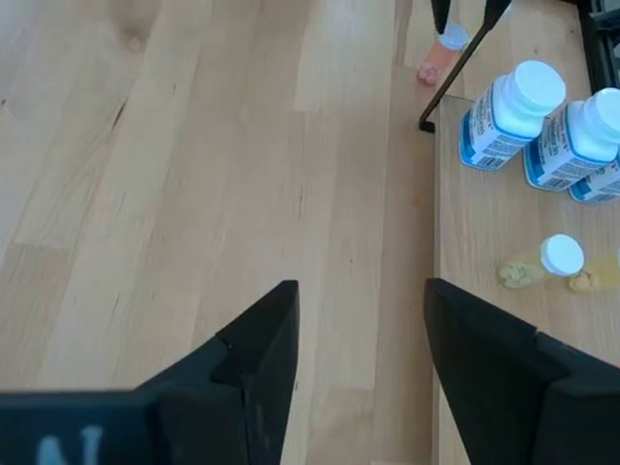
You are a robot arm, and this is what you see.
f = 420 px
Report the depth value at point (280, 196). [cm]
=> Close to 36.0 centimeters.
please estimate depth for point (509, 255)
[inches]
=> Its depth is about 12.6 inches.
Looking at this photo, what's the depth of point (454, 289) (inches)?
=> Point (454, 289) sits about 3.8 inches away.
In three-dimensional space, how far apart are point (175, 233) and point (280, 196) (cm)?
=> About 9.1 centimeters, straight-line.
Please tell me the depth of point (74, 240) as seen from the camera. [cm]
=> Approximately 32.0 centimeters.
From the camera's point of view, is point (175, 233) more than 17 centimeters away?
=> Yes.
